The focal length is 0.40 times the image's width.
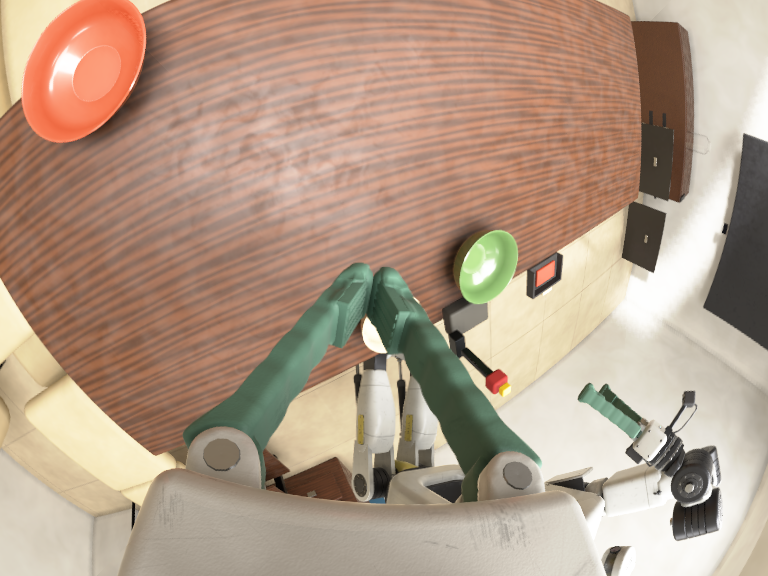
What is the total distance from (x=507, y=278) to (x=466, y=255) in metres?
0.145

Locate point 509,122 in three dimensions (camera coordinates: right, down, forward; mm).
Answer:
(240, -316, 501)

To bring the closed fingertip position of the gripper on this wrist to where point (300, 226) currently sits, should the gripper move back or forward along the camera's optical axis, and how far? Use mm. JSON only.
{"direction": "forward", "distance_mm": 256}

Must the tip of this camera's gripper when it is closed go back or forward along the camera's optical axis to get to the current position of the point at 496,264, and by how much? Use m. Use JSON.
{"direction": "forward", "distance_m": 0.438}

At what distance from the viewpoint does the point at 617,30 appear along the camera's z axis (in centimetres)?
50.1

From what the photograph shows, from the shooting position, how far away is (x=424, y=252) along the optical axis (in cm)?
54.7

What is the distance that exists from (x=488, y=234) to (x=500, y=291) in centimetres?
14.1

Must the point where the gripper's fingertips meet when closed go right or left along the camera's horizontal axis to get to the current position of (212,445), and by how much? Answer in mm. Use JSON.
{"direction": "left", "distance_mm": 33}

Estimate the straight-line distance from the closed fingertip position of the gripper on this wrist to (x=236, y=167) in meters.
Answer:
0.305

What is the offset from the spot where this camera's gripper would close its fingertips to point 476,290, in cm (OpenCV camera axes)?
(19.6, 0.4, 43.4)

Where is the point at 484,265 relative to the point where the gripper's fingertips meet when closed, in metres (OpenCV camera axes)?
(0.216, -0.047, 0.439)

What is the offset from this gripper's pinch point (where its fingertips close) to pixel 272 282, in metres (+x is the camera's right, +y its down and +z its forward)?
(-0.161, -0.009, 0.273)

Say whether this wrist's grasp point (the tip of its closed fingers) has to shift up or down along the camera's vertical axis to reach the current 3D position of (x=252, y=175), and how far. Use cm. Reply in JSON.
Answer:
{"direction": "up", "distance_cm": 15.1}

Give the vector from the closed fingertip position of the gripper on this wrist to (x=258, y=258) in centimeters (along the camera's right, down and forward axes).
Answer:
(-17.4, -4.4, 24.8)

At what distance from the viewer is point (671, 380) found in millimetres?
2160

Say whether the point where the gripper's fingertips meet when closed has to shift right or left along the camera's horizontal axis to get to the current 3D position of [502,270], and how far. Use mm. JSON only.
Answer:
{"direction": "right", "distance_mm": 253}

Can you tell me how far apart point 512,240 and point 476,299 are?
5.32 inches

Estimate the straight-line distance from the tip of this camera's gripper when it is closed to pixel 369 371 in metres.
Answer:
0.787

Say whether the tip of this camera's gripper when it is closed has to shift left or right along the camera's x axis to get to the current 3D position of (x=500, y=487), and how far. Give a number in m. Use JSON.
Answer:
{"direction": "right", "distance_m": 0.038}

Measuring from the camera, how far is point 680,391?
2016mm
